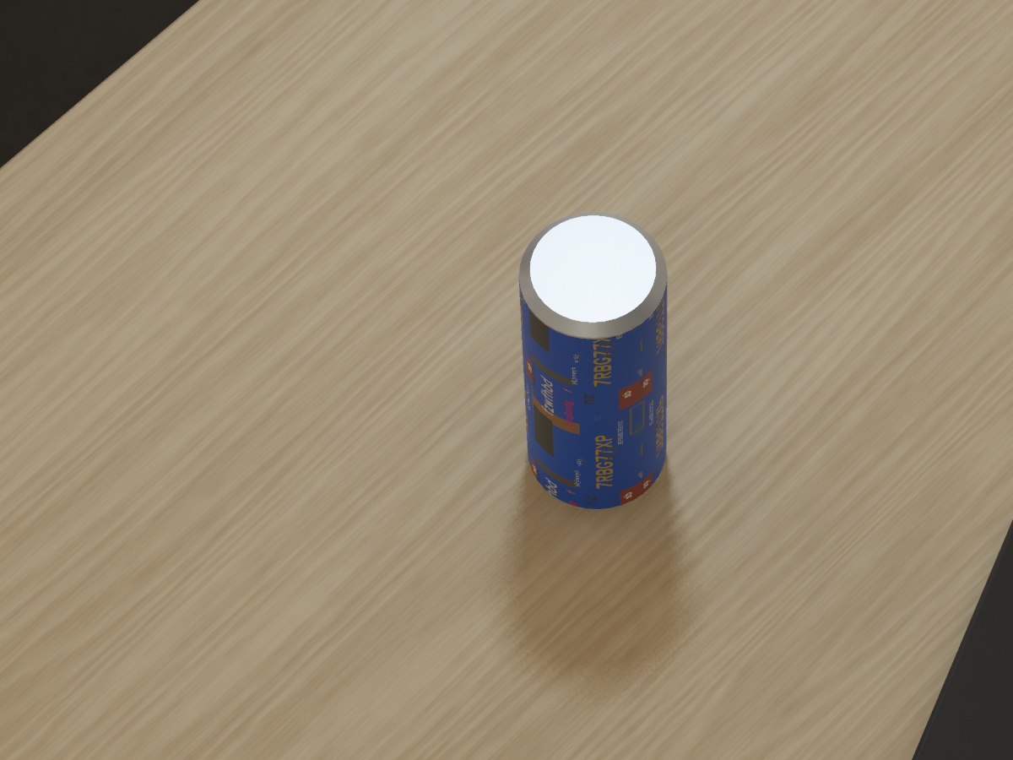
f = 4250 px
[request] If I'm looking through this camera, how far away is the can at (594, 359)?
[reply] The range from the camera to the can at (594, 359) is 152 centimeters.
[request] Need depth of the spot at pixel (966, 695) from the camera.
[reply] The spot at pixel (966, 695) appears at a camera distance of 156 centimeters.
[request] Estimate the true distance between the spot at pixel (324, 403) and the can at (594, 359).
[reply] The segment joining the spot at pixel (324, 403) and the can at (594, 359) has a length of 16 centimeters.
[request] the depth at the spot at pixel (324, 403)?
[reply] Judging by eye, the spot at pixel (324, 403) is 165 centimeters from the camera.
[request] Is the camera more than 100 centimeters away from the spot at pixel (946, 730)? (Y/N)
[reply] Y
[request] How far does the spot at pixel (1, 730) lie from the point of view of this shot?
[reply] The photo places the spot at pixel (1, 730) at a depth of 158 centimeters.
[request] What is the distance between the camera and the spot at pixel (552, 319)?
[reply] The distance between the lens and the spot at pixel (552, 319) is 151 centimeters.
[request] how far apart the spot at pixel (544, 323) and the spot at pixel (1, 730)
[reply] The vector from the spot at pixel (544, 323) to the spot at pixel (1, 730) has a length of 26 centimeters.
